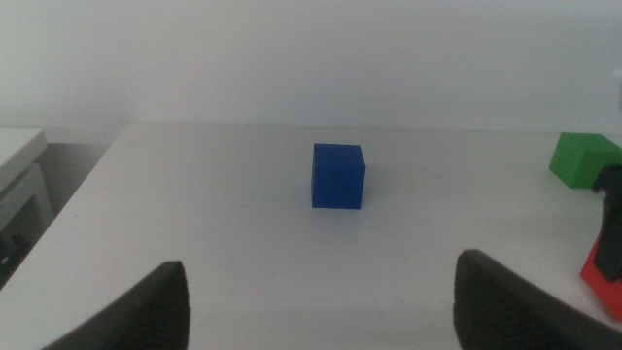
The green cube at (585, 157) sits 19.7 inches from the camera.
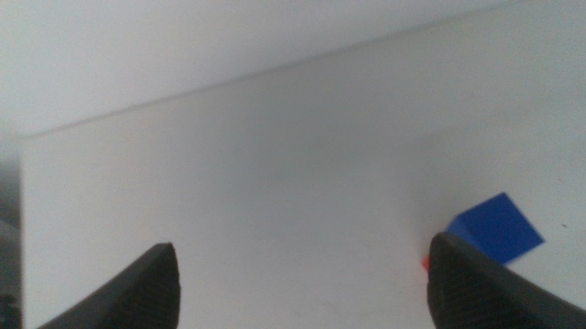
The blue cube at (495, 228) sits 13.3 inches from the camera.
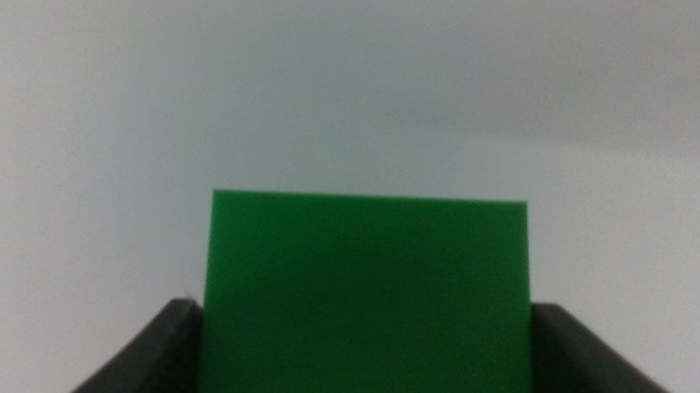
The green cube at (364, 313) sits 4.4 inches from the camera.
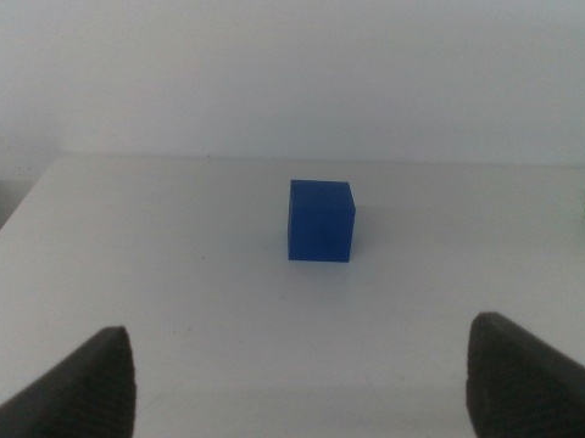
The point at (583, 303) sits 16.7 inches from the camera.
